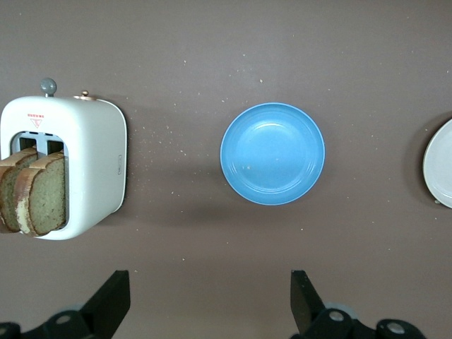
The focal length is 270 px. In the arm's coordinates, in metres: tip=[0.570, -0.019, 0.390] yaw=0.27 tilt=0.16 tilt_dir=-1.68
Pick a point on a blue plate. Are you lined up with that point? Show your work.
Blue plate: pixel (272, 153)
Going straight down, the gripper lands at: (234, 157)
Offset right in the picture ≈ 0.074 m
Offset up in the picture ≈ 0.008 m
Picture right, in the arm's axes = (cos(yaw), sin(yaw)) = (cos(0.27), sin(0.27)) = (0.964, 0.267)
Picture up, in the arm's axes = (-sin(yaw), cos(yaw)) = (-0.267, 0.964)
Move = offset right × picture right + offset up × picture up = 0.074 × (0.964, 0.267) + 0.008 × (-0.267, 0.964) = (0.069, 0.027) m
Target = tip + move = (0.570, -0.019) + (0.069, 0.027) = (0.639, 0.008) m
Distance to move = √(0.069² + 0.027²) = 0.074 m
Lined up (within 0.02 m)? 0.074 ≥ 0.02, so no
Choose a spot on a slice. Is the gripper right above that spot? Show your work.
Slice: pixel (39, 194)
Going straight down, the gripper lands at: (234, 157)
Offset right in the picture ≈ -0.253 m
Offset up in the picture ≈ -0.010 m
Picture right, in the arm's axes = (cos(yaw), sin(yaw)) = (cos(0.27), sin(0.27)) = (0.964, 0.267)
Picture up, in the arm's axes = (-sin(yaw), cos(yaw)) = (-0.267, 0.964)
Move = offset right × picture right + offset up × picture up = -0.253 × (0.964, 0.267) + (-0.010) × (-0.267, 0.964) = (-0.241, -0.077) m
Target = tip + move = (0.570, -0.019) + (-0.241, -0.077) = (0.329, -0.096) m
Distance to move = √((-0.241)² + (-0.077)²) = 0.253 m
Lined up (within 0.02 m)? 0.253 ≥ 0.02, so no
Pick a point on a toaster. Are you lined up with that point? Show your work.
Toaster: pixel (83, 125)
Going straight down, the gripper lands at: (234, 157)
Offset right in the picture ≈ -0.219 m
Offset up in the picture ≈ 0.076 m
Picture right, in the arm's axes = (cos(yaw), sin(yaw)) = (cos(0.27), sin(0.27)) = (0.964, 0.267)
Picture up, in the arm's axes = (-sin(yaw), cos(yaw)) = (-0.267, 0.964)
Move = offset right × picture right + offset up × picture up = -0.219 × (0.964, 0.267) + 0.076 × (-0.267, 0.964) = (-0.231, 0.015) m
Target = tip + move = (0.570, -0.019) + (-0.231, 0.015) = (0.339, -0.004) m
Distance to move = √((-0.231)² + 0.015²) = 0.231 m
Lined up (within 0.02 m)? 0.231 ≥ 0.02, so no
